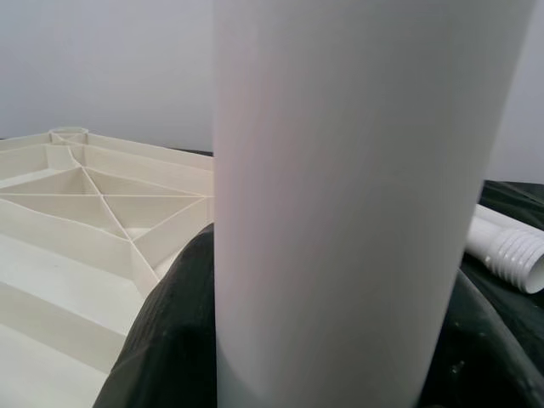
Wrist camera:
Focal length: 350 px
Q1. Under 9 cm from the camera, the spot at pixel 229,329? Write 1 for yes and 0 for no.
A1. 1

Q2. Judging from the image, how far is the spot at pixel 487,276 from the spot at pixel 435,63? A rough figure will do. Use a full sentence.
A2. The spot at pixel 487,276 and the spot at pixel 435,63 are 28 cm apart.

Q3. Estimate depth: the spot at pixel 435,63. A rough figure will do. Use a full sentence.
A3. Relative to the camera, the spot at pixel 435,63 sits at a depth of 4 cm.

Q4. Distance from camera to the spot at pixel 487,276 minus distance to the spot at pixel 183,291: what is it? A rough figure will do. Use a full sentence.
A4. Taking the spot at pixel 183,291 as the reference, the spot at pixel 487,276 is farther away by 20 cm.

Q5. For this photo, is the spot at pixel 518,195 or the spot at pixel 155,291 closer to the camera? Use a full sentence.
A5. Measured from the camera, the closer of the spot at pixel 518,195 and the spot at pixel 155,291 is the spot at pixel 155,291.

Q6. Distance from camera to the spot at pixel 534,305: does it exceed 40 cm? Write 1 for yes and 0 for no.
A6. 0

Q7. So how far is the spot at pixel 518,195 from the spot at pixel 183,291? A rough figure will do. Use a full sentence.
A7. As the crow flies, the spot at pixel 518,195 to the spot at pixel 183,291 is 46 cm.

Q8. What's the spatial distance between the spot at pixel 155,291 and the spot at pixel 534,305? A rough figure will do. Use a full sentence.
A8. A straight line from the spot at pixel 155,291 to the spot at pixel 534,305 would be 27 cm long.

